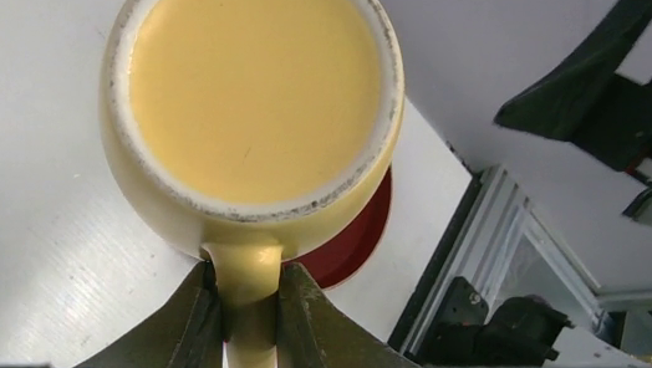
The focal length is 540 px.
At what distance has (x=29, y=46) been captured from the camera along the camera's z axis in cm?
46.4

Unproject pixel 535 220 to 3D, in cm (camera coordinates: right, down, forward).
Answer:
(31.6, 5.7, 86.2)

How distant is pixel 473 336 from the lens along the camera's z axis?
63.2 centimetres

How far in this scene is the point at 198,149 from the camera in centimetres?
8.9

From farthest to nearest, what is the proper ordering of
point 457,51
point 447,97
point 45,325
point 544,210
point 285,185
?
point 544,210
point 447,97
point 457,51
point 45,325
point 285,185

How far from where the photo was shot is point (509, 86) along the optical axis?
0.73 m

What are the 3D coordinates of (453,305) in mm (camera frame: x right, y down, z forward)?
(160, 154, 703)

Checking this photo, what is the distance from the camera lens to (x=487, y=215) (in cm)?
79.2

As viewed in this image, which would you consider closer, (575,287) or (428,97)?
(428,97)

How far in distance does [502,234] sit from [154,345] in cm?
77.3

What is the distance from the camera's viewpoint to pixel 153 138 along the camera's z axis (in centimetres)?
8.9

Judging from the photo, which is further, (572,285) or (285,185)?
(572,285)

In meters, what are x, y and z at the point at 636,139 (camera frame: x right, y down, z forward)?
(0.181, -0.025, 0.339)

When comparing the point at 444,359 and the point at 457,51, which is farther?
the point at 457,51

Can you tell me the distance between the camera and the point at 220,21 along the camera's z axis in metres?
0.09

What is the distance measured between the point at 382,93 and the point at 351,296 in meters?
0.54

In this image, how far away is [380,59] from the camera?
0.10 m

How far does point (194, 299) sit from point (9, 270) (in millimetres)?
383

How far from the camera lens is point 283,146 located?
0.09 metres

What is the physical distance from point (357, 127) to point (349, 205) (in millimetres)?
13

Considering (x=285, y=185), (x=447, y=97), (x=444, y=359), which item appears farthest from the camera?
(x=447, y=97)

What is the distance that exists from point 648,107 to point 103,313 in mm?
424

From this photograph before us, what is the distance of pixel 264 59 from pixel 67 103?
0.45 m
